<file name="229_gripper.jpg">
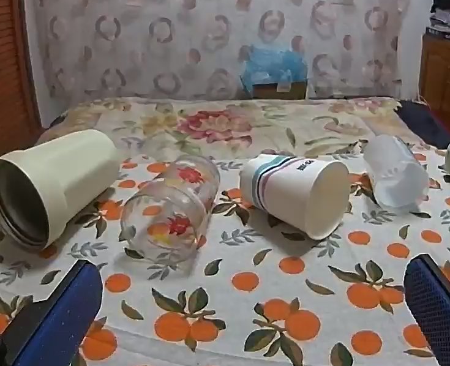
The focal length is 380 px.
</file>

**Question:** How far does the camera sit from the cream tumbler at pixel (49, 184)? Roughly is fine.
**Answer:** 0.30 m

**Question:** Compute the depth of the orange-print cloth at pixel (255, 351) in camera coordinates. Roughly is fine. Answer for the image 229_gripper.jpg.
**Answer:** 0.23 m

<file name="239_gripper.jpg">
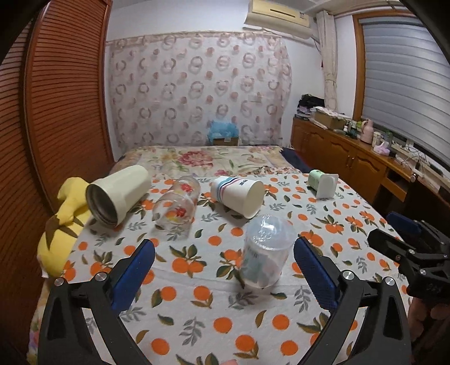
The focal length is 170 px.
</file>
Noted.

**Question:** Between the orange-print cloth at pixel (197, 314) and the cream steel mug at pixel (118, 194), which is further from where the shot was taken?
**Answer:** the cream steel mug

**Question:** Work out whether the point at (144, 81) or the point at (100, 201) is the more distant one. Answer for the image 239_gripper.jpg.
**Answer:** the point at (144, 81)

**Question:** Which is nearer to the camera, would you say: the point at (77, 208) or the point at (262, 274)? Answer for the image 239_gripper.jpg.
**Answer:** the point at (262, 274)

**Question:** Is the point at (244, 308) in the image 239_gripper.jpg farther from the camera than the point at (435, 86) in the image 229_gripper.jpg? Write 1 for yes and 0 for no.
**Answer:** 0

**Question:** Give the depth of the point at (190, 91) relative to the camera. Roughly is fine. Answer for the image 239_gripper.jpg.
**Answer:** 1.82 m

